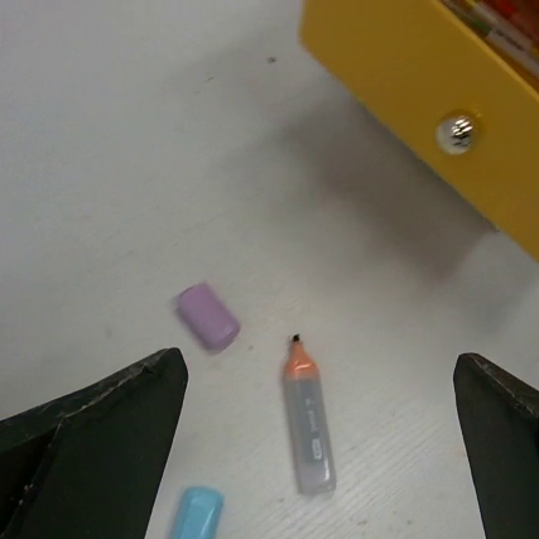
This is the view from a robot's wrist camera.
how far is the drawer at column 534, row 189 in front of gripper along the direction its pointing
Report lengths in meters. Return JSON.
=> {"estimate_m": 0.133}
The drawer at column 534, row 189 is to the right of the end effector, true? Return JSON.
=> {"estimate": true}
